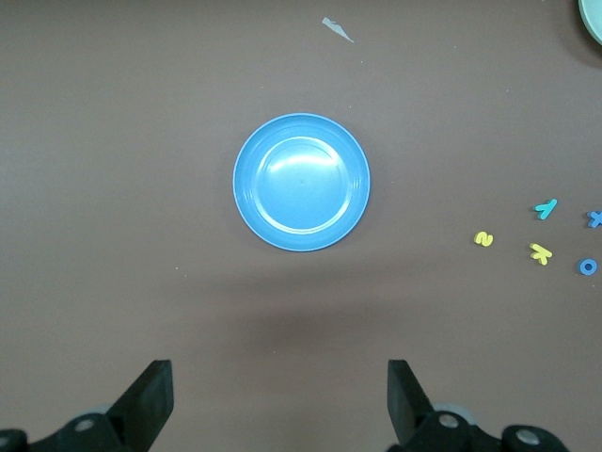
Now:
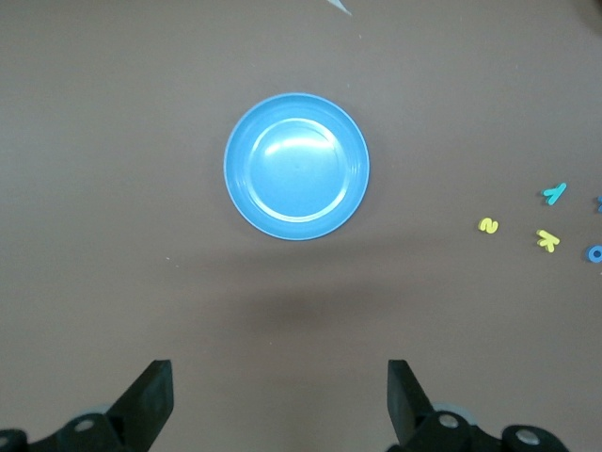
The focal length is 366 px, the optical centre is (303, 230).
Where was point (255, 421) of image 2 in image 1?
[258, 430]
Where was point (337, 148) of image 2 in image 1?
[339, 165]
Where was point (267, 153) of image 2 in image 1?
[273, 169]
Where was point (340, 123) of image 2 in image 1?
[342, 141]
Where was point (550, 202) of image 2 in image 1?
[542, 217]
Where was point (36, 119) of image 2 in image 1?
[56, 135]
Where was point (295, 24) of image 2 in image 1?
[301, 50]
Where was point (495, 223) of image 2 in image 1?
[490, 237]
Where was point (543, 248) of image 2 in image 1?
[536, 261]
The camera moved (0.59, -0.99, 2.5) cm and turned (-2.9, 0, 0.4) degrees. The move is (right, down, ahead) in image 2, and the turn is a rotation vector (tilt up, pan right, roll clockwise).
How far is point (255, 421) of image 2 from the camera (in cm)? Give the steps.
Match in image 1: (258, 430)
Lens distortion: small
Without the rotation = (258, 430) rotated by (2.9, 0, -0.4) degrees = (260, 407)
Disparity in y = 407 - 421 = -14 px
Pixels from centre = 407 - 230 = 177 px
Depth = (focal length × move down - pixels from centre × move ahead) / disparity = (366 × (-0.99) - 177 × 2.5) / (-14) = (-362.34 - 442.5) / (-14) = -804.84 / (-14) = 57.5 cm
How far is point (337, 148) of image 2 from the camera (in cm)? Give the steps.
Match in image 1: (339, 165)
Lens distortion: small
Without the rotation = (339, 165) rotated by (2.9, 0, -0.4) degrees = (339, 145)
Disparity in y = 145 - 148 = -3 px, too small to triangulate
Depth by eye ≈ 50.4 cm
